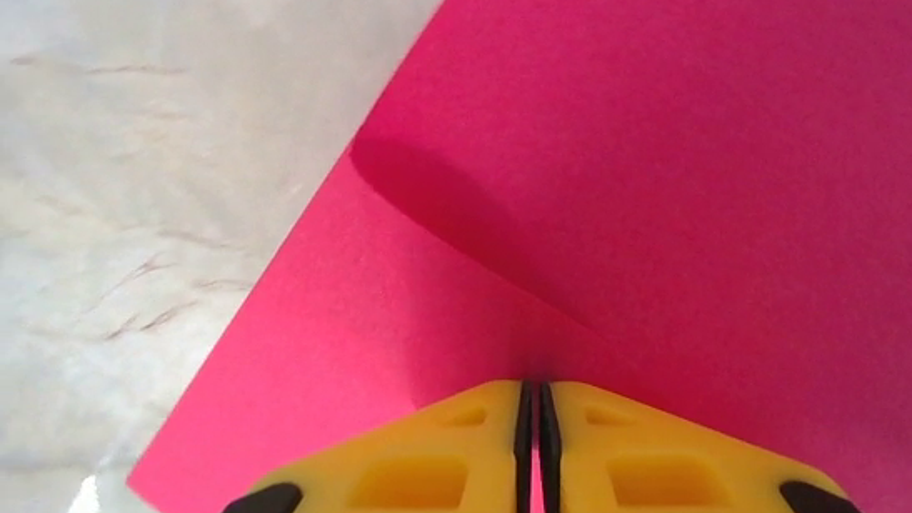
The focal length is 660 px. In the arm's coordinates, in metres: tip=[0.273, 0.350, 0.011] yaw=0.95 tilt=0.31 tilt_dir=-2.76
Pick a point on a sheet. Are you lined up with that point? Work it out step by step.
Sheet: pixel (751, 99)
Going straight down, the gripper lands at: (537, 411)
Error right in the picture ≈ 0.026 m
Error up in the picture ≈ 0.047 m
Picture right, in the arm's axes = (cos(yaw), sin(yaw)) = (cos(0.95), sin(0.95)) = (0.582, 0.813)
Picture up, in the arm's axes = (-sin(yaw), cos(yaw)) = (-0.813, 0.582)
Move = error right × picture right + error up × picture up = 0.026 × (0.582, 0.813) + 0.047 × (-0.813, 0.582) = (-0.023, 0.048) m
Target = tip + move = (0.273, 0.350) + (-0.023, 0.048) = (0.250, 0.398) m
Distance to move = √((-0.023)² + 0.048²) = 0.053 m
Lined up (within 0.02 m)? 0.053 ≥ 0.02, so no
